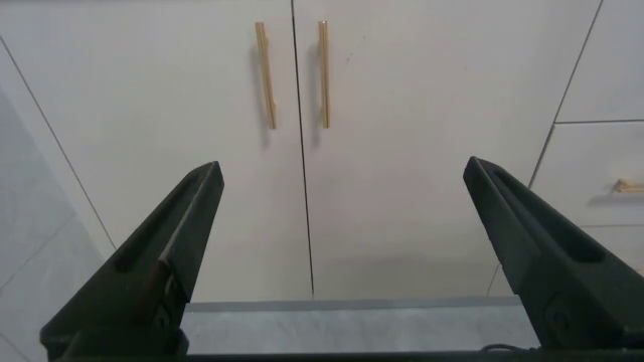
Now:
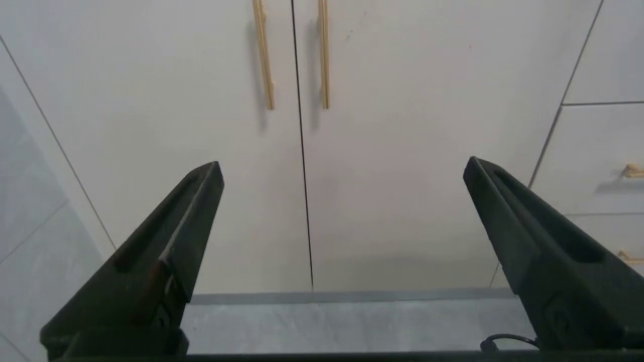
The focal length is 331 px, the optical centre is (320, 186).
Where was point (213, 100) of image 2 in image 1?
[217, 118]
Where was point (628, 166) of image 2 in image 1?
[619, 181]
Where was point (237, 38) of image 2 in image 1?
[241, 60]
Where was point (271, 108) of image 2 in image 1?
[273, 127]
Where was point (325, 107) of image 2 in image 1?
[325, 126]
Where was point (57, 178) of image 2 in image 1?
[65, 191]
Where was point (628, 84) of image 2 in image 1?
[619, 103]
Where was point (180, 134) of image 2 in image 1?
[185, 150]
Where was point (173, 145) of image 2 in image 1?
[178, 160]
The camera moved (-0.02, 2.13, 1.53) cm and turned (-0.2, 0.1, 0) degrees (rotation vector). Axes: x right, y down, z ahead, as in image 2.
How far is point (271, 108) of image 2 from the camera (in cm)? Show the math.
In image 1: (273, 127)
Lens distortion: small
Without the rotation = (273, 127) rotated by (0.2, -0.1, 0) degrees = (272, 126)
Parallax in y = 126 - 108 = 18 px
Pixels from centre = 126 - 186 = -60 px
Depth = (focal length × move down - pixels from centre × move ahead) / parallax = (331 × 2.13 - (-60) × 1.53) / 18 = (705.03 - (-91.8)) / 18 = 796.83 / 18 = 44.3 cm
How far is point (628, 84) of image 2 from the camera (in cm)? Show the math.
In image 1: (619, 103)
Lens distortion: small
Without the rotation = (619, 103) rotated by (0.2, -0.1, 0) degrees = (618, 102)
Parallax in y = 102 - 84 = 18 px
Pixels from centre = 102 - 186 = -84 px
Depth = (focal length × move down - pixels from centre × move ahead) / parallax = (331 × 2.13 - (-84) × 1.53) / 18 = (705.03 - (-128.52)) / 18 = 833.55 / 18 = 46.3 cm
